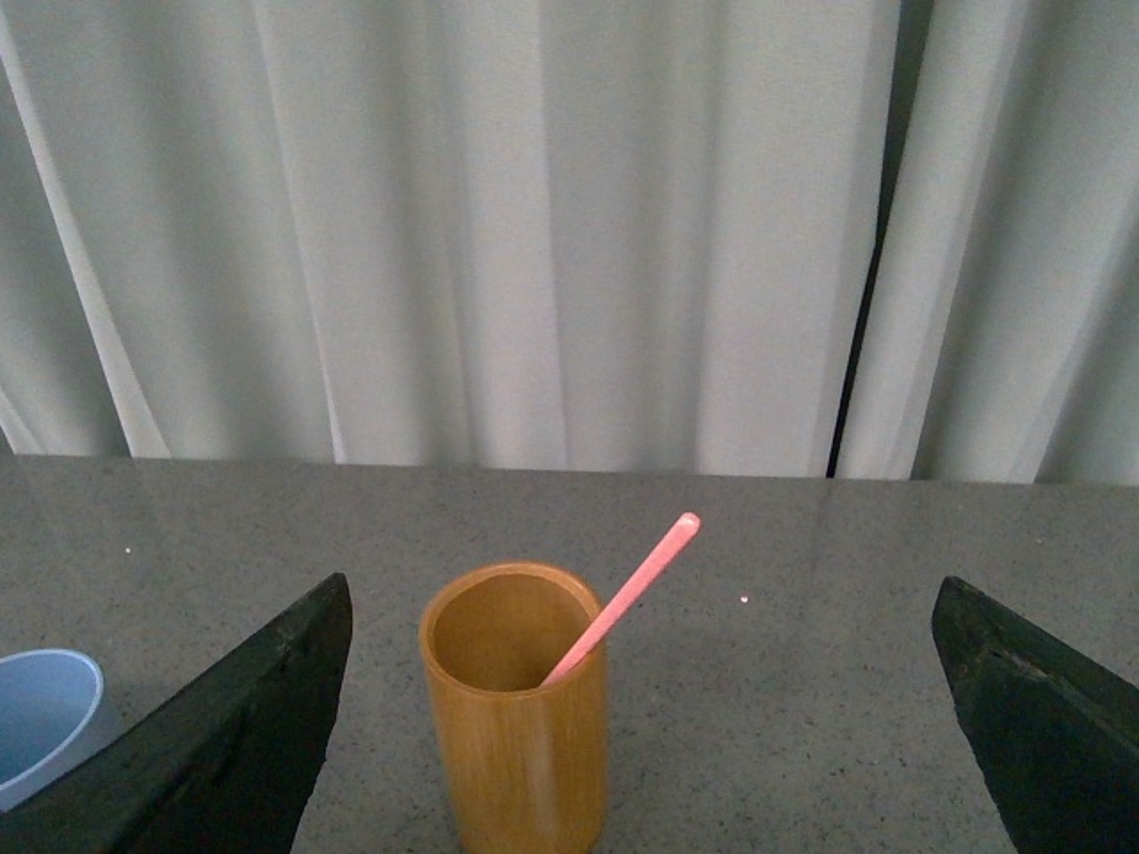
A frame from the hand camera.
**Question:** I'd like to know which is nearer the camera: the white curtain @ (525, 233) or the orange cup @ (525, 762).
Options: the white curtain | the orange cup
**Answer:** the orange cup

